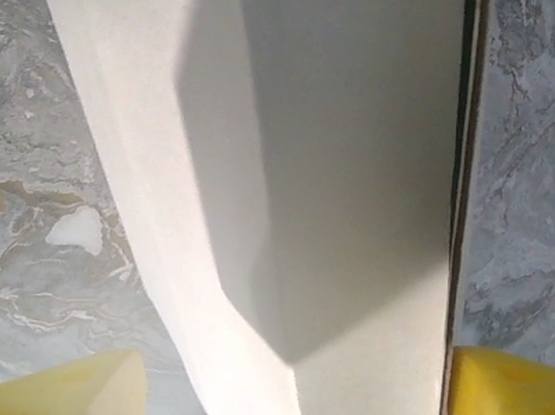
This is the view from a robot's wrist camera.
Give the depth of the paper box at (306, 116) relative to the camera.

0.074 metres.

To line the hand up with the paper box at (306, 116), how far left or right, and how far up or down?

0.002 metres right; 0.047 metres up.

